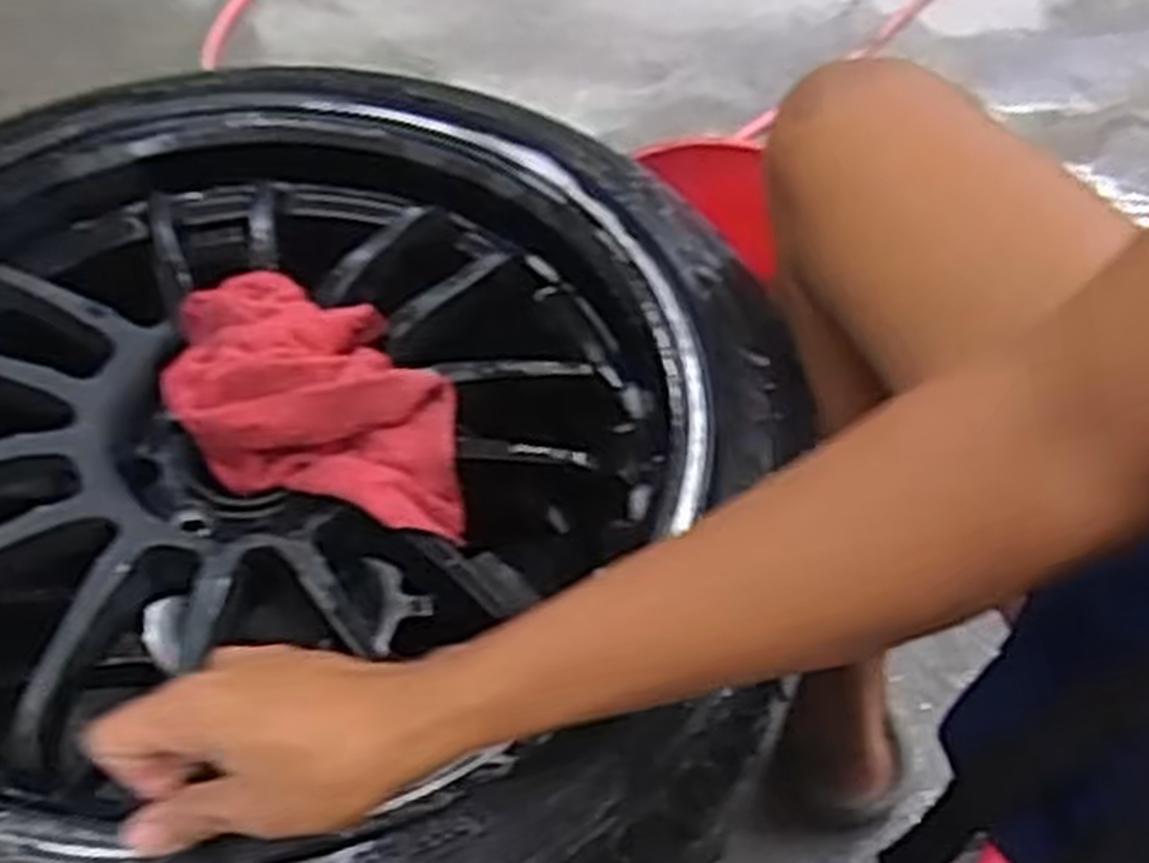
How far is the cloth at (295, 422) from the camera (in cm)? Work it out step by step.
Opposite edges: (160, 375), (457, 441)
Physical size ≈ 15.5 cm
Size in pixels = √((457 - 160)² + (441 - 375)²) = 304 px
Focal length ≈ 1250 px
Depth = focal length × physical size / size in pixels = 1250 × 15.5 / 304 = 63.7 cm
